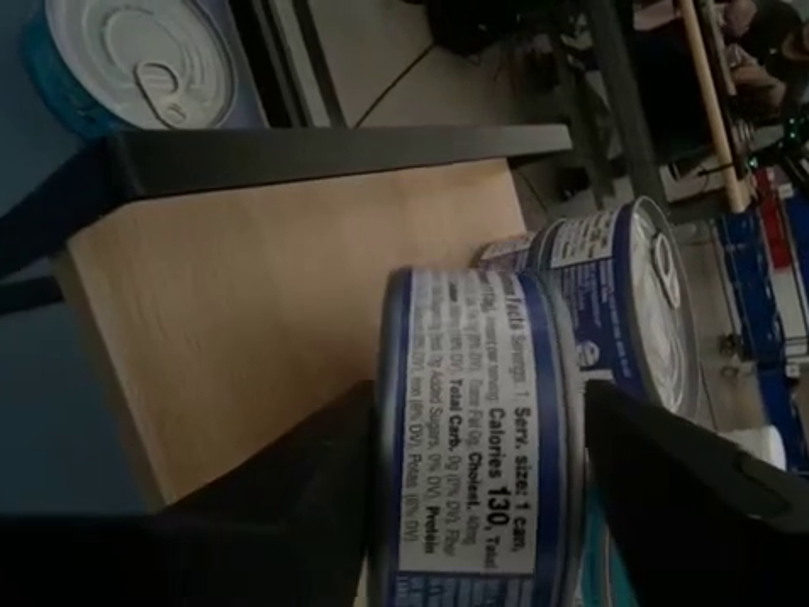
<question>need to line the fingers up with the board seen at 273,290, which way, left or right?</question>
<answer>left</answer>
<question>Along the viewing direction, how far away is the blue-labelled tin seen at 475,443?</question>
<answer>3.2 inches</answer>
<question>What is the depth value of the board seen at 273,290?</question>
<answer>5.6 inches</answer>
